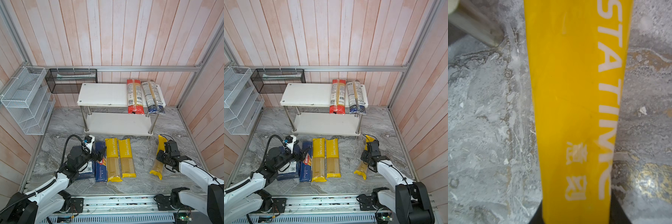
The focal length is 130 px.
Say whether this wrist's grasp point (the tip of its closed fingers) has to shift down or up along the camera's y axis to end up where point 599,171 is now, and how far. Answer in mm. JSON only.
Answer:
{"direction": "up", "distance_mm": 25}

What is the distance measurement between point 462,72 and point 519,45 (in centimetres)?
8.2

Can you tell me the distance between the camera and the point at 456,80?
0.172m

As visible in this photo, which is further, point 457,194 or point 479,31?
point 457,194

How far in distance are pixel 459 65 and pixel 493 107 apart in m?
0.072

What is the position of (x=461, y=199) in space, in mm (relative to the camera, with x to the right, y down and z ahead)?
(-110, 94, 160)

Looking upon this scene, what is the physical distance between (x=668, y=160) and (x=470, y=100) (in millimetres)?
210

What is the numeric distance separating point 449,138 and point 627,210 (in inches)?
8.18

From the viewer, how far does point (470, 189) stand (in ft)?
0.512

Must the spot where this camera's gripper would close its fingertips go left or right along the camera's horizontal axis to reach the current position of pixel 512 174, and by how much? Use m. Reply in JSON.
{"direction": "left", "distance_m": 0.059}

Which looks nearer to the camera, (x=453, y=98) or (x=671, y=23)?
(x=671, y=23)

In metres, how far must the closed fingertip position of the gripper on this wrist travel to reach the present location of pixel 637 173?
0.054

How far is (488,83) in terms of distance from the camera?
155 millimetres

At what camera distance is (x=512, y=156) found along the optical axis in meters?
0.140

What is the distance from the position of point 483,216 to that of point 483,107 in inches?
4.34

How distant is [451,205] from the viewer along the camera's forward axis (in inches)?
6.46

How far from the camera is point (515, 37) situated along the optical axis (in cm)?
14.5

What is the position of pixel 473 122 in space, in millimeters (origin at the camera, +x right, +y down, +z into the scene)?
(-98, 11, 160)

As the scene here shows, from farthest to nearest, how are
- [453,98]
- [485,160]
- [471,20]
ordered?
[453,98]
[485,160]
[471,20]

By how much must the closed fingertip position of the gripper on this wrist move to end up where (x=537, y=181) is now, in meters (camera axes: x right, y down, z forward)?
(-0.032, 0.015, 0.034)

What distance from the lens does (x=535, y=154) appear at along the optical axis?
0.131 m

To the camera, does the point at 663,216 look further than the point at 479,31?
No

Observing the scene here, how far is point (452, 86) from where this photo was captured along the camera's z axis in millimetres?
174

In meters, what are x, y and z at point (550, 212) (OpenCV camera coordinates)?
(-0.004, 0.046, 0.063)

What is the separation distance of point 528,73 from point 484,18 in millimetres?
61

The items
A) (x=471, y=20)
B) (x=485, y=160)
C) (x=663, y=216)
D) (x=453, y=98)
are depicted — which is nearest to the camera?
(x=663, y=216)

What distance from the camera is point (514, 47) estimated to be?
0.145 m
